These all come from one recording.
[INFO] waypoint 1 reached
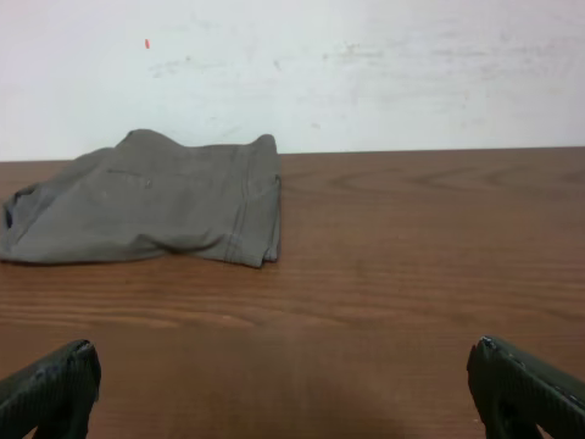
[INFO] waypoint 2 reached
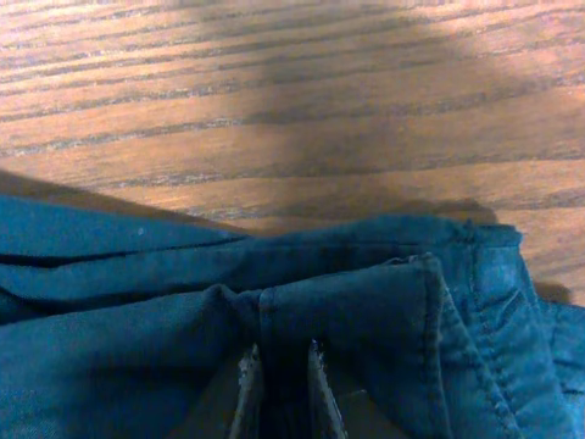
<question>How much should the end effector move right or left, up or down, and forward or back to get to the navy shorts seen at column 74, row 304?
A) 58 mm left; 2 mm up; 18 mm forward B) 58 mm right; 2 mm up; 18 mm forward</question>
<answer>A</answer>
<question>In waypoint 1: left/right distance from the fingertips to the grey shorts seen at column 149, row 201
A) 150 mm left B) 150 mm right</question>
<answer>A</answer>
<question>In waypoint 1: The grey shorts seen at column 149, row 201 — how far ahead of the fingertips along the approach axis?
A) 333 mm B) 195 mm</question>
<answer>A</answer>
